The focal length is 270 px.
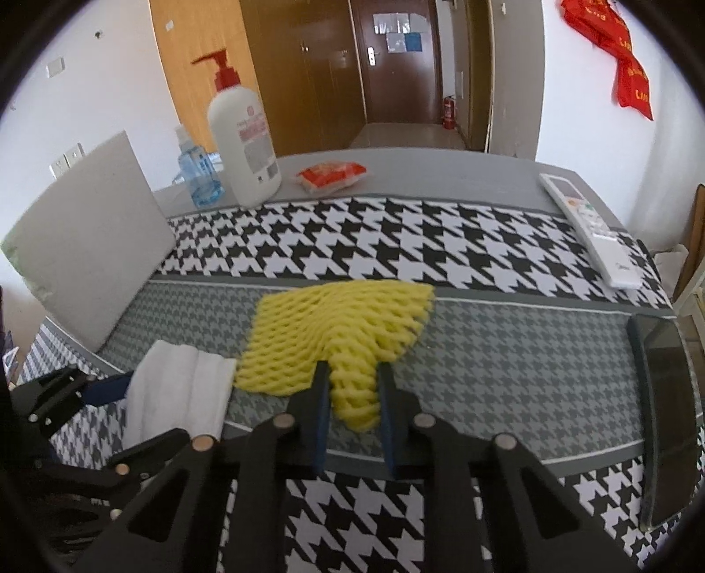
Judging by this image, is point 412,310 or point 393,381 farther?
point 412,310

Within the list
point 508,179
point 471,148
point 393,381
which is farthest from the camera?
point 471,148

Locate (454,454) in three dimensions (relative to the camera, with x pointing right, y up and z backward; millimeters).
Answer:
(28, -42, -62)

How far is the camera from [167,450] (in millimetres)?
104

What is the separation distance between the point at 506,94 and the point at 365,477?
1779 mm

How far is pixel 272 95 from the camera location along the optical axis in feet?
3.541

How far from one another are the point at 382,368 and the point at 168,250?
28.9 centimetres

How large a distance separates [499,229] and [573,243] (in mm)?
82

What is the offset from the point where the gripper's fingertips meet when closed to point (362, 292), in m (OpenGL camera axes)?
(0.004, 0.040, -0.009)

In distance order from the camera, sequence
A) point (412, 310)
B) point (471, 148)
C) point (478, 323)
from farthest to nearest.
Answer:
point (471, 148), point (478, 323), point (412, 310)

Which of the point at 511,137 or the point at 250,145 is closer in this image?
the point at 250,145

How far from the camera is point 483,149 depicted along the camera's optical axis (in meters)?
2.083

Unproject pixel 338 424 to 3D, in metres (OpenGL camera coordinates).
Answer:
(-0.008, -0.064, -0.129)

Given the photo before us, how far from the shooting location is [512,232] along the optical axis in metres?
0.208

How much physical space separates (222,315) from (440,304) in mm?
158

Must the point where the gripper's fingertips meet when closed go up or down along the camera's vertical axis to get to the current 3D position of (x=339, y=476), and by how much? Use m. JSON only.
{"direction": "down", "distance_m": 0.049}

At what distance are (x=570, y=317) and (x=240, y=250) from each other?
11.20 inches

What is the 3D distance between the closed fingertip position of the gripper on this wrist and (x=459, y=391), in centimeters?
5.7

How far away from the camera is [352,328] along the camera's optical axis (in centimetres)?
11.9

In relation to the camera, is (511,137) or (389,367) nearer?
(389,367)

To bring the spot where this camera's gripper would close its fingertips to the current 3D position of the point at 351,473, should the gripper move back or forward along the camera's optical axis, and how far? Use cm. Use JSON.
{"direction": "back", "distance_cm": 1.8}

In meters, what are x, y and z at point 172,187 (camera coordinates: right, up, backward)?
(-0.386, 0.240, -0.448)

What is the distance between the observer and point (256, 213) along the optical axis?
0.284m

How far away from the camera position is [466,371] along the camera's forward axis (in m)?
0.137

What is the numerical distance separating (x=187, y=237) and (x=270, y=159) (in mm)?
138

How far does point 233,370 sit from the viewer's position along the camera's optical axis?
152mm

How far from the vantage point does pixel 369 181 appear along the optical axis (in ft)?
0.956
